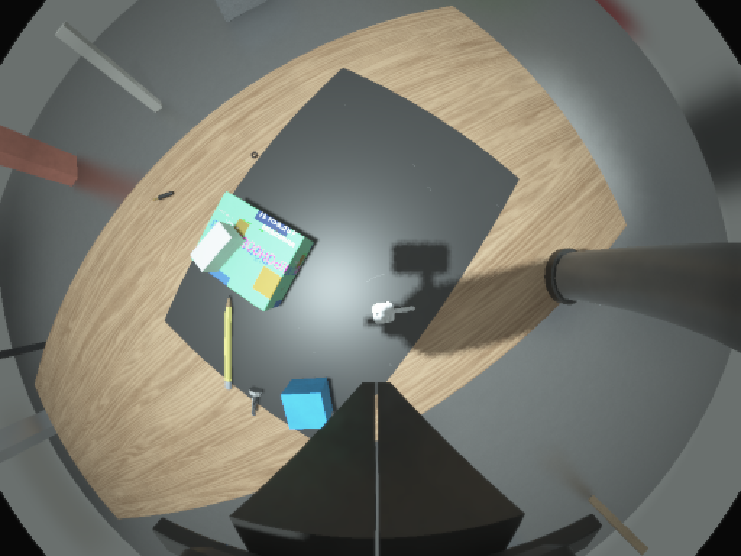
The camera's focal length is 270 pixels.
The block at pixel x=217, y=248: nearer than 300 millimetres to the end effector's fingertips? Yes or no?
yes
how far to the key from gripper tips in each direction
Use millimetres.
right 15 millimetres, up 9 millimetres, forward 220 millimetres
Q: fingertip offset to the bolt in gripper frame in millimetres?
left 176 millimetres, down 126 millimetres, forward 202 millimetres
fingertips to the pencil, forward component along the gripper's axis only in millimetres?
206 millimetres
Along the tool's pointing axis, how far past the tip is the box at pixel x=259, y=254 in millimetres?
164 millimetres
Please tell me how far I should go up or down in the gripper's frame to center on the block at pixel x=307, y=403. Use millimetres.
down 100 millimetres
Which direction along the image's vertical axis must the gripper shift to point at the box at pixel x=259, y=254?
up
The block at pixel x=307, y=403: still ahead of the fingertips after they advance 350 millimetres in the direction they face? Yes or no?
no
